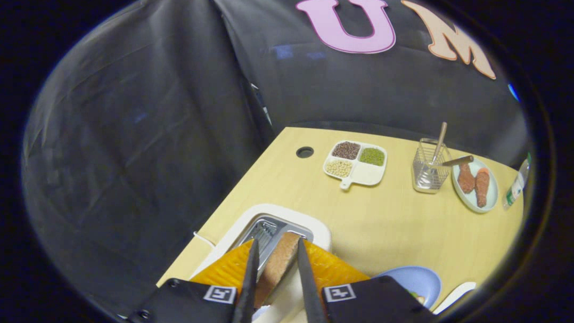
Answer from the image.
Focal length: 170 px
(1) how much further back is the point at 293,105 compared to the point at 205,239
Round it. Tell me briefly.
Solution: My estimate is 31 centimetres.
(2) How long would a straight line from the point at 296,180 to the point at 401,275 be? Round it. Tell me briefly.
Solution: Close to 35 centimetres.
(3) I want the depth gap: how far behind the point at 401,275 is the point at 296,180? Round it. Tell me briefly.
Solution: 26 centimetres more distance.
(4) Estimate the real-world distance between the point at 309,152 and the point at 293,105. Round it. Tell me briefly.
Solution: About 27 centimetres.
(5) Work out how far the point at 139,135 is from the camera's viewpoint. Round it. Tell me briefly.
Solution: 38 centimetres, roughly.
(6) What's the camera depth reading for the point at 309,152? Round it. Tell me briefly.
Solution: 52 centimetres or so.
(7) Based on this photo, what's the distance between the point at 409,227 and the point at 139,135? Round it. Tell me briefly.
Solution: Approximately 75 centimetres.
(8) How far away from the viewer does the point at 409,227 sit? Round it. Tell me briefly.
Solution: I'd say 27 centimetres.
